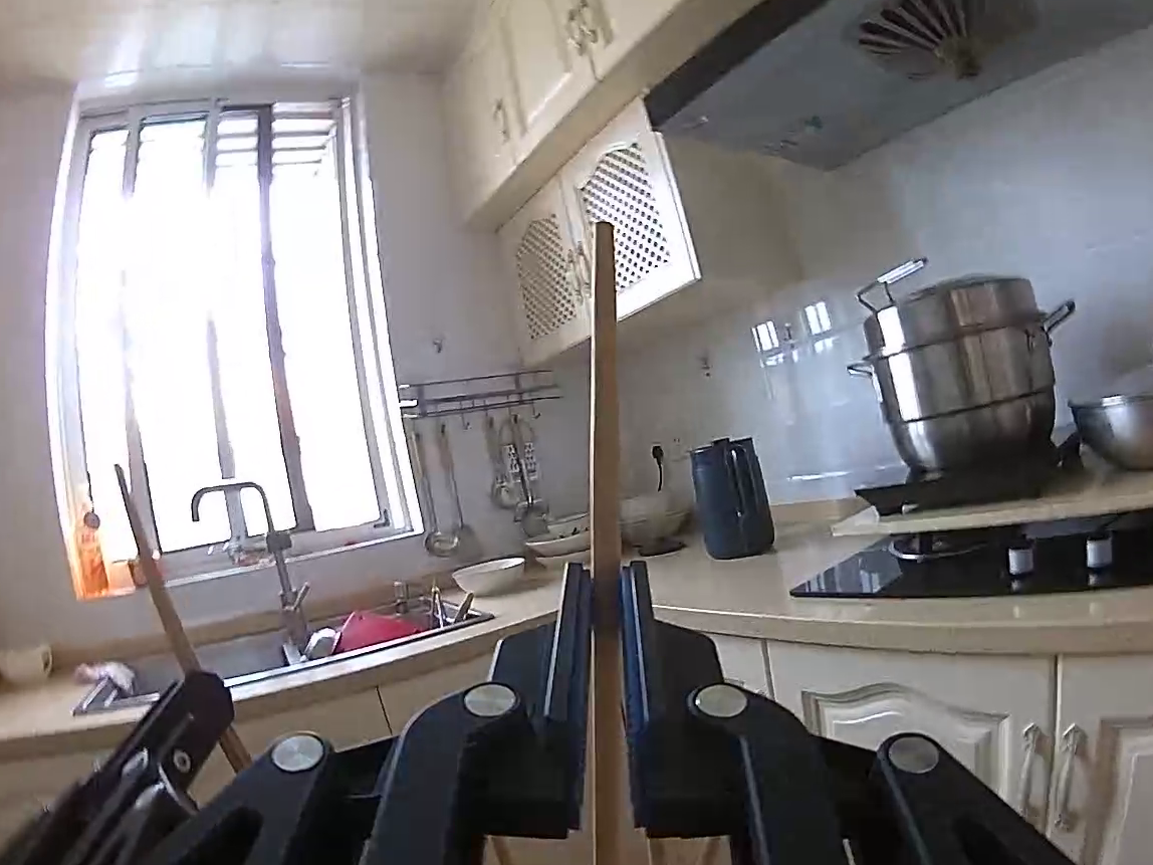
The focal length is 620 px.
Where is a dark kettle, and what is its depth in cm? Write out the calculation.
Location: (733, 498)
Endpoints: (696, 506), (765, 491)
Apparent size = √((765 − 696)² + (506 − 491)²) = 71 px
Physical size ≈ 13.9 cm
Depth = focal length × physical size ÷ apparent size = 620 × 13.9 ÷ 71 = 121.4 cm
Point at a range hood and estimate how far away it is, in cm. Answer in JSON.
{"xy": [934, 16], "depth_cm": 67.5}
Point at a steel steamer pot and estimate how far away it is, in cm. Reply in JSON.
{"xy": [964, 378], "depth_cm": 71.6}
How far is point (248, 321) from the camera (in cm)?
144.9
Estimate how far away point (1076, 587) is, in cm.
49.4
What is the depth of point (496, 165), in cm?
151.0
